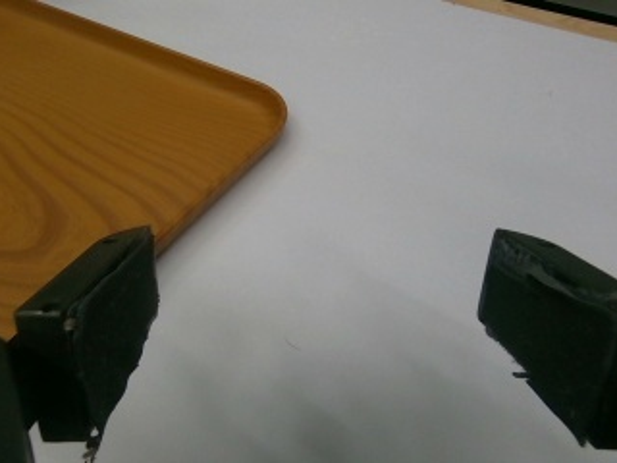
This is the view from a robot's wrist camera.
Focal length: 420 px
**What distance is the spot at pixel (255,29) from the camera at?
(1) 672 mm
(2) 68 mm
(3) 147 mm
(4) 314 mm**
(4)

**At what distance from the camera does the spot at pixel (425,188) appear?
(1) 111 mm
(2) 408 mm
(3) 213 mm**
(3)

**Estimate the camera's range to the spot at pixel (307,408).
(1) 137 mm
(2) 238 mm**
(1)

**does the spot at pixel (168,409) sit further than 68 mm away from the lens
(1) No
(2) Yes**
(2)

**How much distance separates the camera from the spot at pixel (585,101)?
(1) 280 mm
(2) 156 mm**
(1)

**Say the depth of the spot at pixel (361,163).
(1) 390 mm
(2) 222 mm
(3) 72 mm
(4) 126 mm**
(2)

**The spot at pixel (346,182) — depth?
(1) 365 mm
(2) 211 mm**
(2)

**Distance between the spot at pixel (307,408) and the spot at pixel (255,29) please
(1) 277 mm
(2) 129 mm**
(1)

